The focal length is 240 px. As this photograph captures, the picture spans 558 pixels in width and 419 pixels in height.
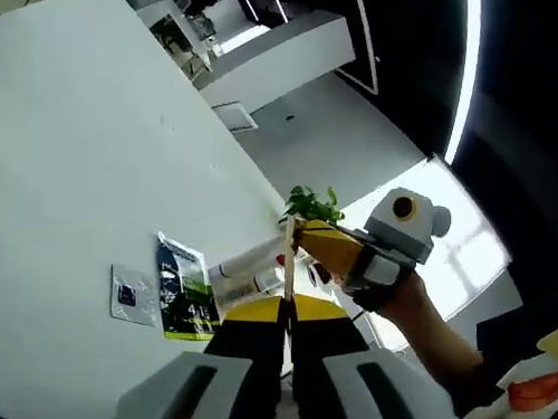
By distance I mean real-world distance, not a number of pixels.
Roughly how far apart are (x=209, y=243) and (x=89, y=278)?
300 mm

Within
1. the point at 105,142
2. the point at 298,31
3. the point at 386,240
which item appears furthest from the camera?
the point at 298,31

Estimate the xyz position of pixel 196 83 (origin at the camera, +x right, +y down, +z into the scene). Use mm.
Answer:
(-1067, -1604, 2600)

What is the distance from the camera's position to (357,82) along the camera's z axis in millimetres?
3369

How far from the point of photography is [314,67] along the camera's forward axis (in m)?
2.777

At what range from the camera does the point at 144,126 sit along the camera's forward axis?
418mm

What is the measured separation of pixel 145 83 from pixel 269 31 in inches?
117.09

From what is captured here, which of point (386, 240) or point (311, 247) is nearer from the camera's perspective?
point (311, 247)

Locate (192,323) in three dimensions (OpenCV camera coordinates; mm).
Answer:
(-121, 163, 290)

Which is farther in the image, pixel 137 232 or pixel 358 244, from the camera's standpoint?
pixel 137 232

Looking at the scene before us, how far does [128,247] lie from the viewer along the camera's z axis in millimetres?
256

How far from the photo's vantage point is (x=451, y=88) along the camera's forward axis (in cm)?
186.4

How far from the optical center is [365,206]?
2724 mm

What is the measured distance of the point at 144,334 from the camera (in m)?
0.207

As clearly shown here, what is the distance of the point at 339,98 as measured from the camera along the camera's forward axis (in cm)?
346.0

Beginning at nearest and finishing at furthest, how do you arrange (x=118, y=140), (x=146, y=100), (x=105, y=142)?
(x=105, y=142)
(x=118, y=140)
(x=146, y=100)

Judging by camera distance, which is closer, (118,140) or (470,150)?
(118,140)

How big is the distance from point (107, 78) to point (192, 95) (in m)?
0.612

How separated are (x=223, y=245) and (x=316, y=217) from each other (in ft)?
2.285

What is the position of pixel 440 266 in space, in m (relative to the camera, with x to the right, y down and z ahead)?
(1.779, 0.674, 2.127)

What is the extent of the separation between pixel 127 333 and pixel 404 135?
137.87 inches

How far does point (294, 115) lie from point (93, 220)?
3714 millimetres

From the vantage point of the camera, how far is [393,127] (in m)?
2.977
